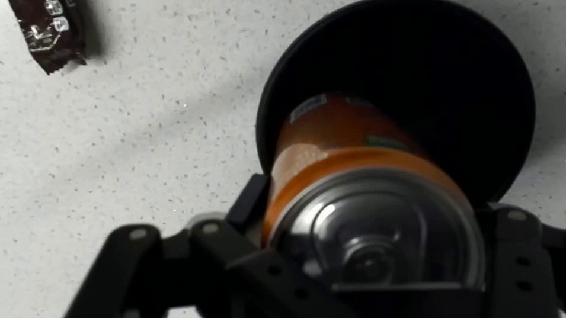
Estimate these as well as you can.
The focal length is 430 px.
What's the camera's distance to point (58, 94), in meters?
about 0.256 meters

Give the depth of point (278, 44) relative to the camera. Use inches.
about 9.5 inches

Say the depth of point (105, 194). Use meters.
about 0.284 meters

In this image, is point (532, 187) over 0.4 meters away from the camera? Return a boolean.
false

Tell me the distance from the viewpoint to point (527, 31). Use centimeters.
about 23.5 centimeters

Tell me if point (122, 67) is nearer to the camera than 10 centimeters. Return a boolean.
false

